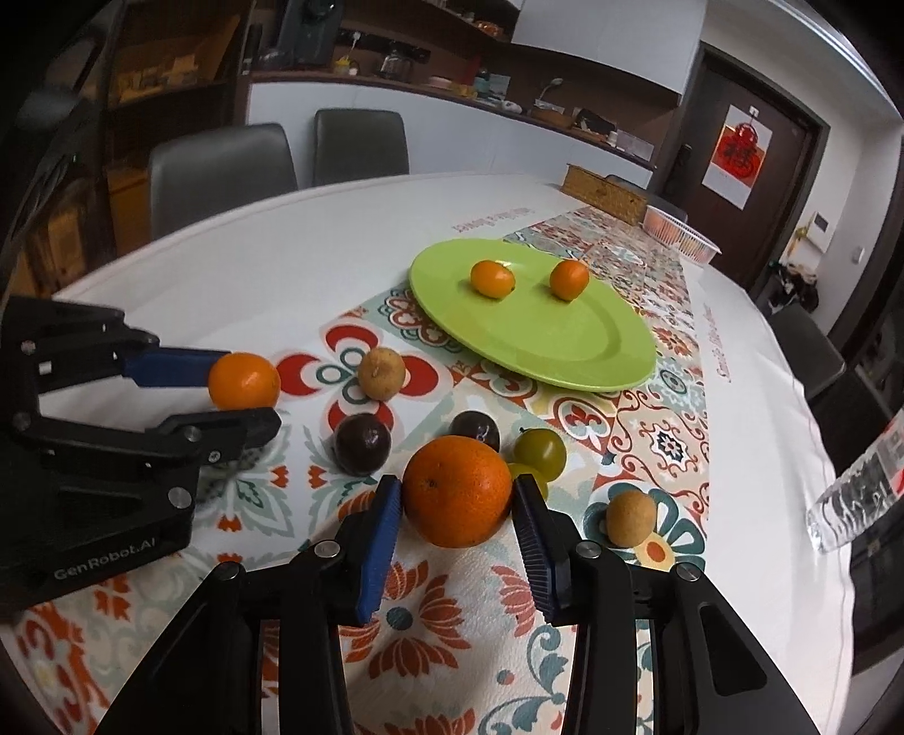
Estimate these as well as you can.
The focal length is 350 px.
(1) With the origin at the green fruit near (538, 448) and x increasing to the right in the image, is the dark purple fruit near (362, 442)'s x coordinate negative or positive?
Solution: Negative
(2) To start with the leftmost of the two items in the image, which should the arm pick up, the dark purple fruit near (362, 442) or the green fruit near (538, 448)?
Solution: The dark purple fruit
